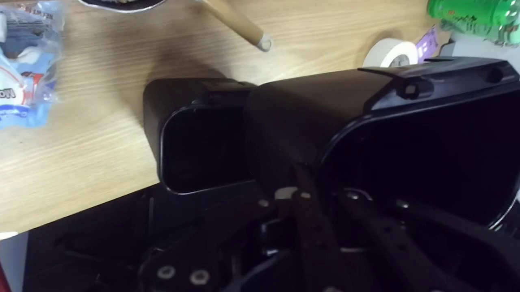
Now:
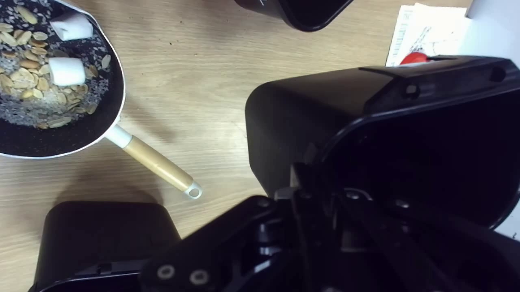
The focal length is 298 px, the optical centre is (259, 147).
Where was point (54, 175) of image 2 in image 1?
[140, 56]
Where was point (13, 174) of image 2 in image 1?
[108, 57]
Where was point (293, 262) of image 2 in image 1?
on the gripper
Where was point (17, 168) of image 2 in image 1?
[109, 50]
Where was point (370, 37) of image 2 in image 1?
out of view
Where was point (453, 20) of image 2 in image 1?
out of view
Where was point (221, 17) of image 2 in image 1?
out of view
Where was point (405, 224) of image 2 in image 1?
on the gripper
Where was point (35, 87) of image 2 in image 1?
out of view
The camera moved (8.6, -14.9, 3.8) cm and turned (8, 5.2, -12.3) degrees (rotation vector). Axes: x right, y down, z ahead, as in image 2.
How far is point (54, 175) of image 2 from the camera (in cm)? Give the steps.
Match in image 1: (140, 56)
Lens distortion: small
With the camera's turn undone = (140, 56) rotated by (-8, -5.2, 12.3) degrees = (131, 71)
Disparity in y = 71 - 175 = -104 px
Pixels from centre = 71 - 147 = -76 px
Depth = (focal length * move down - pixels from centre * move ahead) / disparity = (298 * (-14.9) - (-76) * 3.8) / (-104) = (-4440.2 - (-288.8)) / (-104) = -4151.4 / (-104) = 39.9 cm
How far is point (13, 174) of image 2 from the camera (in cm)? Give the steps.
Match in image 1: (108, 57)
Lens distortion: small
With the camera's turn undone = (108, 57) rotated by (-8, -5.2, 12.3) degrees = (98, 65)
Disparity in y = 65 - 174 = -109 px
Pixels from centre = 65 - 147 = -82 px
Depth = (focal length * move down - pixels from centre * move ahead) / disparity = (298 * (-14.9) - (-82) * 3.8) / (-109) = (-4440.2 - (-311.6)) / (-109) = -4128.6 / (-109) = 37.9 cm
